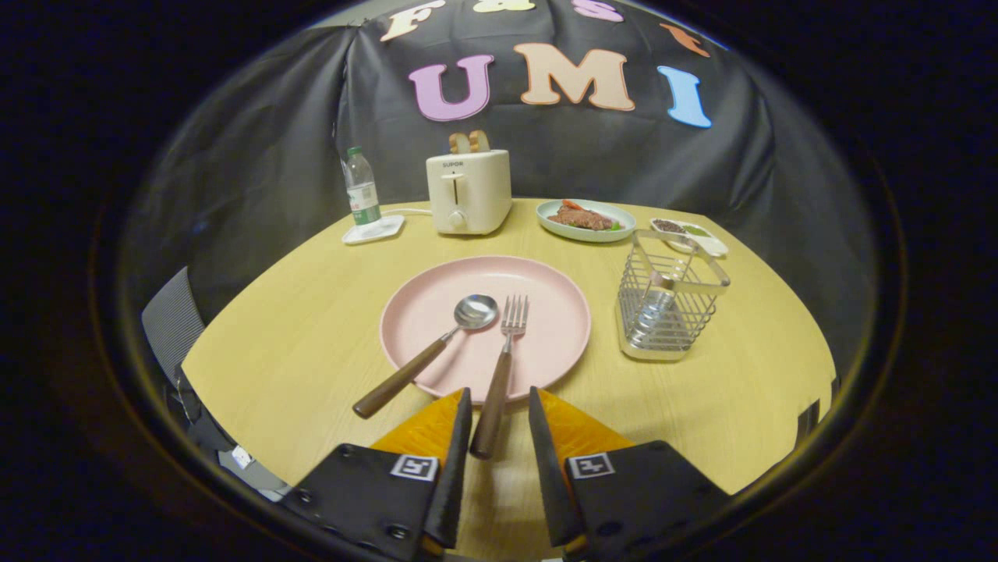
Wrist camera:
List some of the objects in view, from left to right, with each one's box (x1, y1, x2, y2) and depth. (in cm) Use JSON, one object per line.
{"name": "white coaster", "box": [342, 215, 405, 245], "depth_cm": 53.8}
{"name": "green plastic bottle", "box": [342, 146, 381, 229], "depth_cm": 41.4}
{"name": "spoon with brown handle", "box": [352, 294, 497, 419], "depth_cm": 26.5}
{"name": "pink plate", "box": [380, 256, 591, 404], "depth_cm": 24.2}
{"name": "white toaster", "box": [426, 150, 511, 235], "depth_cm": 39.6}
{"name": "fork with brown handle", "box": [470, 296, 529, 460], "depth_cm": 26.3}
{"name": "light green plate", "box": [536, 199, 636, 243], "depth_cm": 47.7}
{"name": "cooked meat", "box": [548, 205, 613, 230], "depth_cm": 41.0}
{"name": "white divided dish", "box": [651, 219, 729, 258], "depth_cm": 39.5}

